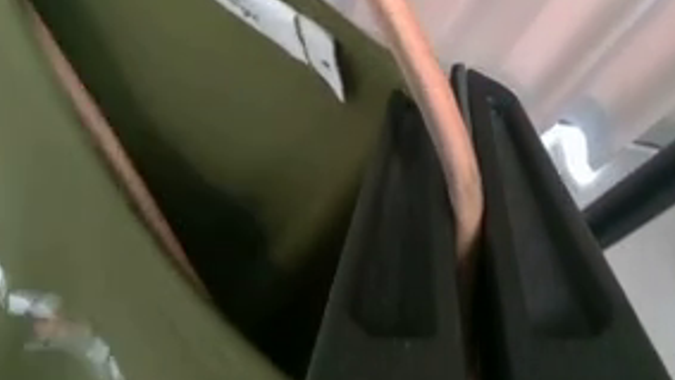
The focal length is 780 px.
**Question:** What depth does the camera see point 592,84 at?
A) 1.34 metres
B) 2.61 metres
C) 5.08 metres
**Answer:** A)

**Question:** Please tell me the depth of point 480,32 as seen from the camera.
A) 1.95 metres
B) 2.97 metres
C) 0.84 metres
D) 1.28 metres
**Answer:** D)

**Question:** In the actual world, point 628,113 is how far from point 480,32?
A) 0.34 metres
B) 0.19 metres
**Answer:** A)

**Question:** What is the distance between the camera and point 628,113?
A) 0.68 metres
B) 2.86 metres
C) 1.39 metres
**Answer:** C)

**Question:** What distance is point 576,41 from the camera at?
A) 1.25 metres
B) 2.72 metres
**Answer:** A)

